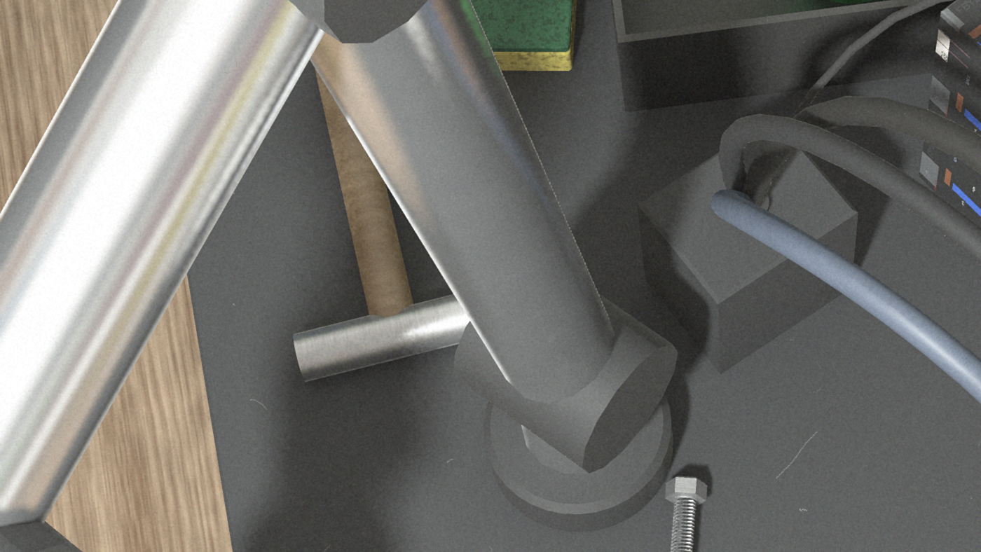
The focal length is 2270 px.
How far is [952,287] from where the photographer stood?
123.3 cm

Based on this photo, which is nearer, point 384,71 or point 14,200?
point 14,200

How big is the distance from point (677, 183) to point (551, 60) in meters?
0.166

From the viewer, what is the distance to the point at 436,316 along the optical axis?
122.9cm

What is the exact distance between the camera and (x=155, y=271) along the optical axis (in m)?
0.675

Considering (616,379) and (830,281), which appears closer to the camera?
(830,281)

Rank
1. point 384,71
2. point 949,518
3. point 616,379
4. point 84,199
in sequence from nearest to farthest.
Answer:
1. point 84,199
2. point 384,71
3. point 616,379
4. point 949,518

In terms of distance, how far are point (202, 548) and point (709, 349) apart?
3.393ft

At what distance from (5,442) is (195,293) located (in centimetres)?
60.4

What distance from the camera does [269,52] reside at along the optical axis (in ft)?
2.160

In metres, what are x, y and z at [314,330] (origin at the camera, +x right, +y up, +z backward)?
(-0.096, -0.030, -1.238)

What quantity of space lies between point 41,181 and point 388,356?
1.880 feet

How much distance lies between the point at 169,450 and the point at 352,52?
1.515 meters

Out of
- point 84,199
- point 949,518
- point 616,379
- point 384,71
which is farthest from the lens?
point 949,518

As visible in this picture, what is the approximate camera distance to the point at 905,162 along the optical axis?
4.166 ft

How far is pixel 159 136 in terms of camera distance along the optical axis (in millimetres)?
658

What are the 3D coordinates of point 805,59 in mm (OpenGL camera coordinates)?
(176, 121, -1268)

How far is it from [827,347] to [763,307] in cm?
6.1

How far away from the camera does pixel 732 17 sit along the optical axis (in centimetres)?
132.0

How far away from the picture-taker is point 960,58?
3.699ft

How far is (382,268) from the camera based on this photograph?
1246 mm

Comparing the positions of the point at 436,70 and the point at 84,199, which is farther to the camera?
the point at 436,70

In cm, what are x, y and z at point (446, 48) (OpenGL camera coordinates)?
(-1.5, 7.5, -74.6)
